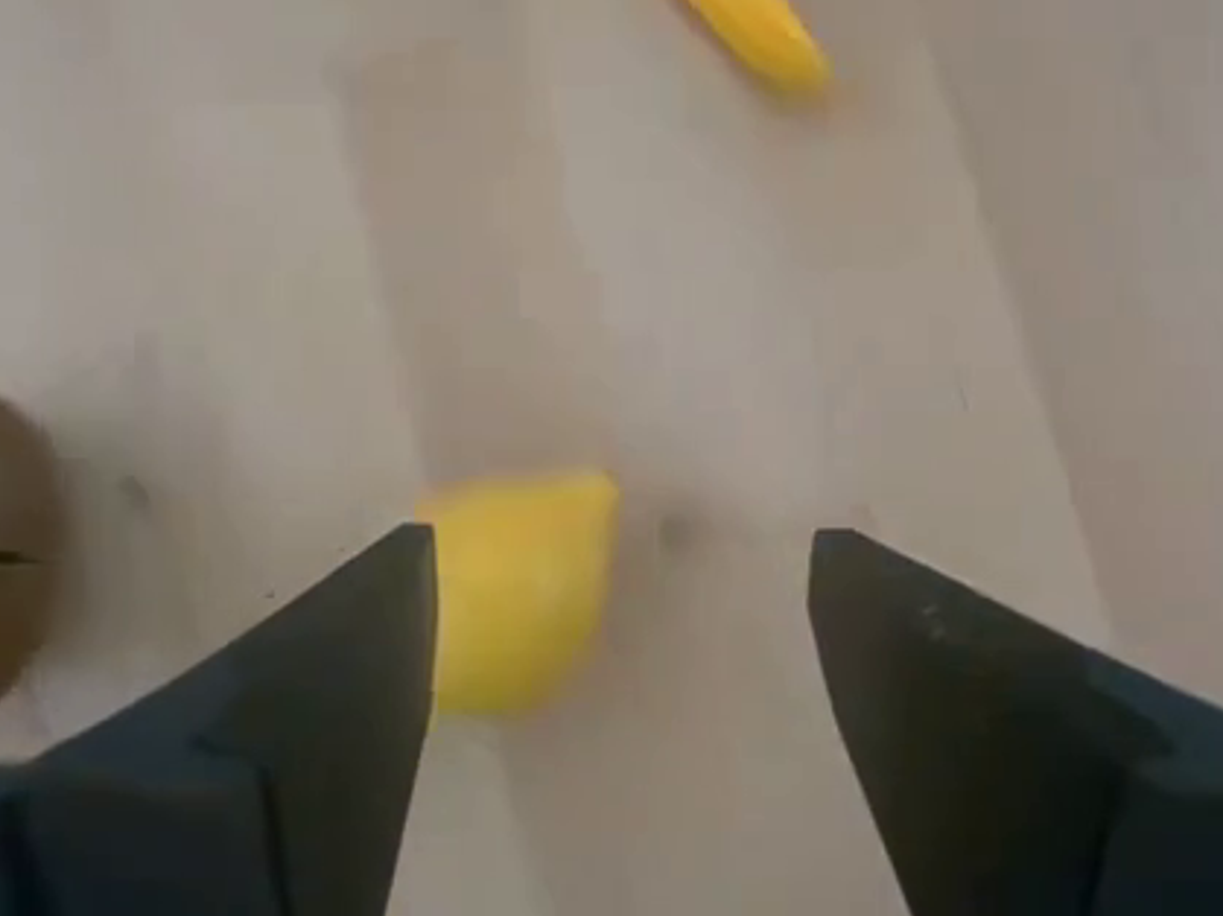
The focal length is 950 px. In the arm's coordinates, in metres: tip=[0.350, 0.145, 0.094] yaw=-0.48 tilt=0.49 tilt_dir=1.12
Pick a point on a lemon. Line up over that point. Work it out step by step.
Lemon: at (512, 584)
Going straight down, the gripper lands at: (613, 562)
Error right in the picture ≈ -0.019 m
Error up in the picture ≈ -0.004 m
Picture right, in the arm's axes = (cos(yaw), sin(yaw)) = (cos(-0.48), sin(-0.48)) = (0.887, -0.462)
Picture up, in the arm's axes = (-sin(yaw), cos(yaw)) = (0.462, 0.887)
Move = error right · picture right + error up · picture up = -0.019 · (0.887, -0.462) + (-0.004) · (0.462, 0.887) = (-0.019, 0.005) m
Target = tip + move = (0.350, 0.145) + (-0.019, 0.005) = (0.331, 0.150) m
Distance to move = √((-0.019)² + 0.005²) = 0.01965 m
Already lined up (within 0.02 m)? 0.01965 < 0.02, so yes
